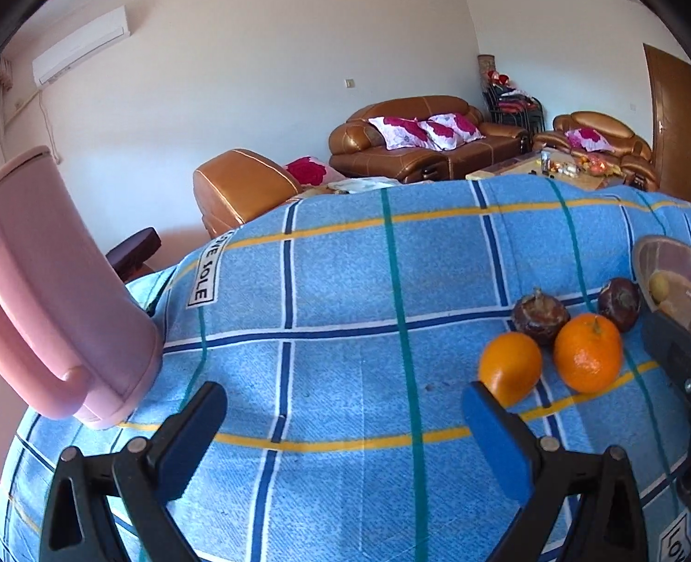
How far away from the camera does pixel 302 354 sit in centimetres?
18.3

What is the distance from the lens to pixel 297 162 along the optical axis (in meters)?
1.772

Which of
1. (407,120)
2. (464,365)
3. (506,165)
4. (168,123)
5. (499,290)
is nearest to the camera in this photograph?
(464,365)

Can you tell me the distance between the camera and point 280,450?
134 mm

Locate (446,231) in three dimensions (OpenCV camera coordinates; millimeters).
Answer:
(76, -38, 201)

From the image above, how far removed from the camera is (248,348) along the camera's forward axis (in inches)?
7.43

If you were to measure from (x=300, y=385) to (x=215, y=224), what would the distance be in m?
1.511

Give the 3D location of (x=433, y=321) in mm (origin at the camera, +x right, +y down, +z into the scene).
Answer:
(59, 27, 184)

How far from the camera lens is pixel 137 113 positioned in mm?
1379

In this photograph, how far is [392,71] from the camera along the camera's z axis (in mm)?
2345

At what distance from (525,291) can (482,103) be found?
14.225ft

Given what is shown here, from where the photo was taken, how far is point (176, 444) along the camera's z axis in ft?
0.207

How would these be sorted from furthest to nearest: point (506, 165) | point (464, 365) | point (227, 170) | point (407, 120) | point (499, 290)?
point (407, 120) → point (506, 165) → point (227, 170) → point (499, 290) → point (464, 365)

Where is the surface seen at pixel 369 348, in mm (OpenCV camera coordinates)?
(16, 44, 181)

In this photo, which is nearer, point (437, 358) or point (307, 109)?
point (437, 358)

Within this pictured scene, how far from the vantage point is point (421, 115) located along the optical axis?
7.834 ft

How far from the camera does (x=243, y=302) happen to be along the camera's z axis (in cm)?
20.9

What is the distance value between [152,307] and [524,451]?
357mm

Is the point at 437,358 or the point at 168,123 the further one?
the point at 168,123

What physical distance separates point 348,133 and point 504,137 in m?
1.734

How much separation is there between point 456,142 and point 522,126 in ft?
5.242

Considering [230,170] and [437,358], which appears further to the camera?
[230,170]

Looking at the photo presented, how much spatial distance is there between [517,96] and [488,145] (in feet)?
4.669
